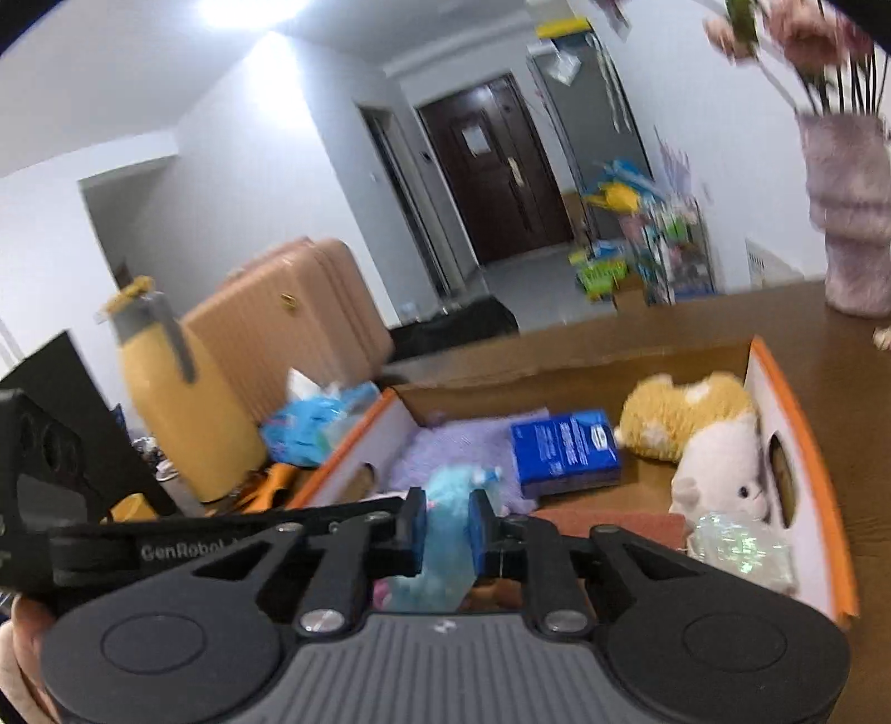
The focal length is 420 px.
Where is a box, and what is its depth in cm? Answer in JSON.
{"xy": [561, 453], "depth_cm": 28.4}
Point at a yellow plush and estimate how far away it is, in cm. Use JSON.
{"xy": [660, 416], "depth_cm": 25.6}
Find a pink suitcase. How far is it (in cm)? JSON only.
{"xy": [301, 307], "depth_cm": 50.4}
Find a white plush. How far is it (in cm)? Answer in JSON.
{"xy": [716, 478], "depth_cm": 19.5}
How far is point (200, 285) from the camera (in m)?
3.157
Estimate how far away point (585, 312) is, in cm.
253.4
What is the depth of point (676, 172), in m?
1.642
